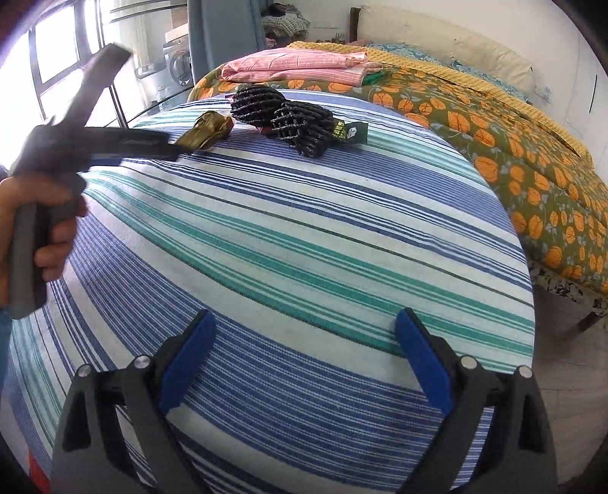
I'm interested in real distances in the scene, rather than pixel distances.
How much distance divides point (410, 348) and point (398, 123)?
12.25 inches

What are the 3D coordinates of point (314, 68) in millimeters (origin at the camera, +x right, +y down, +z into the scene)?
(22, -382, 378)

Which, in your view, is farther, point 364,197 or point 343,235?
point 364,197

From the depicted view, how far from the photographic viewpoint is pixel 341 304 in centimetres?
11.9

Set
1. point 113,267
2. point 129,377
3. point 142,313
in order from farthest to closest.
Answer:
point 113,267
point 142,313
point 129,377

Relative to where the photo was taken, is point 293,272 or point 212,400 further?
point 293,272

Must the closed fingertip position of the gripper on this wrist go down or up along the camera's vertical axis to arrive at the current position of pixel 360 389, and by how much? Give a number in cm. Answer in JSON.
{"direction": "down", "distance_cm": 2.7}

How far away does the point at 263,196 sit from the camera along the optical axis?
0.572 feet

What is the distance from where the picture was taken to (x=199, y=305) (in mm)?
119

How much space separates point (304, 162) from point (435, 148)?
6.86 inches

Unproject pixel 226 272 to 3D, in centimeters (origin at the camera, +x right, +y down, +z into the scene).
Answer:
(-4.6, 1.2, 13.3)

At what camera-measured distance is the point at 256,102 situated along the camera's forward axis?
7.70 inches

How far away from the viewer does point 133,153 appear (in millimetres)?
129

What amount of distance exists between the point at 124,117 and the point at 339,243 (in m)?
1.692

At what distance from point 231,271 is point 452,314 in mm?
133

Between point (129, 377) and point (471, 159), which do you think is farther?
point (471, 159)

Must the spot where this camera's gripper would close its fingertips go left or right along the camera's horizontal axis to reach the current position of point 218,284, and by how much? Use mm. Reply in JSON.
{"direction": "left", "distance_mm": 50}

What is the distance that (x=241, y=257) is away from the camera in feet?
0.457

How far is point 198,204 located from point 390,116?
305 millimetres

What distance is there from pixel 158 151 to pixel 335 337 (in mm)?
183

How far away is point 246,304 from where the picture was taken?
119 mm

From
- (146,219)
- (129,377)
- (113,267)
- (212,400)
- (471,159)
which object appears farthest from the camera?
(471,159)

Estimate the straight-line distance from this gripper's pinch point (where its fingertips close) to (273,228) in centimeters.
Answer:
6.1

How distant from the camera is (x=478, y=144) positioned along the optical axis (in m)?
0.297

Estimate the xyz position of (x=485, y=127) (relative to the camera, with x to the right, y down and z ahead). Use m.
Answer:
(0.349, -0.239, 0.300)

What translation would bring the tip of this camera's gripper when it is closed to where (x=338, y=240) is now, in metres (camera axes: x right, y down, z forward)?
(0.021, -0.043, 0.017)

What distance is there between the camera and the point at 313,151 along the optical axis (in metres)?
0.198
